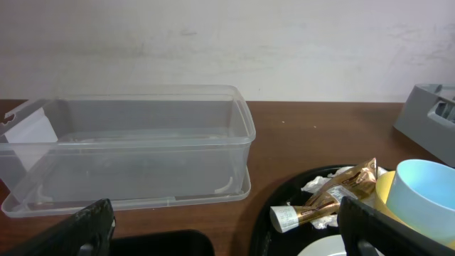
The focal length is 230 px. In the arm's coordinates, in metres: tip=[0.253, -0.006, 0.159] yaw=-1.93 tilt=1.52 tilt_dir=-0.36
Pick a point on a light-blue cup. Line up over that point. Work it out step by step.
Light-blue cup: at (421, 199)
Going straight down, the gripper lands: below the image
Error right in the image: about 0.191 m
Error up in the image: about 0.093 m
Image right, in the arm's axes = (cos(yaw), sin(yaw)) = (cos(-1.93), sin(-1.93)) = (-0.352, -0.936)
Image up, in the arm's axes = (-sin(yaw), cos(yaw)) = (0.936, -0.352)
Move = error right * image right + error up * image up = 0.191 * (-0.352, -0.936) + 0.093 * (0.936, -0.352) = (0.020, -0.212) m
New position = tip + move = (0.253, -0.006) + (0.020, -0.212) = (0.273, -0.218) m
Distance to move = sqrt(0.020^2 + (-0.212)^2) = 0.213 m
Lined up to begin with (within 0.02 m)? 0.213 >= 0.02, so no
